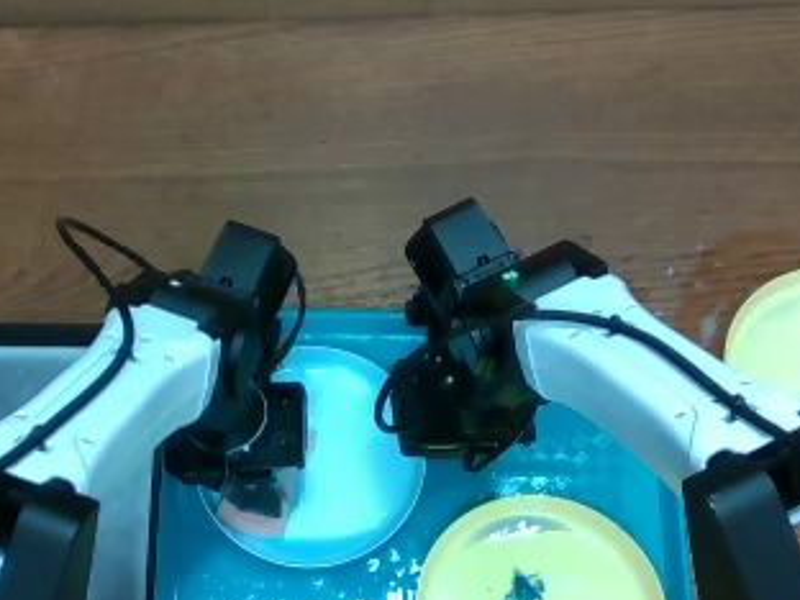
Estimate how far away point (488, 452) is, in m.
0.85
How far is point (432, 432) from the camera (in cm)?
82.2
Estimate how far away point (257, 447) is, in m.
0.81
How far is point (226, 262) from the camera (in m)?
0.74
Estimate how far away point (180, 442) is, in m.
0.84
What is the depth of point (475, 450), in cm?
83.3
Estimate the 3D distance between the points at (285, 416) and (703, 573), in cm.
37.0
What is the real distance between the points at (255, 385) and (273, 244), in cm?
9.9
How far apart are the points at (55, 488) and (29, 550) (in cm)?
2.9
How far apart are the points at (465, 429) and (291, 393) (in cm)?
12.6
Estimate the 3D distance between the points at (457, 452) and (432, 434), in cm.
2.6
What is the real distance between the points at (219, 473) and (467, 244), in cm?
23.5
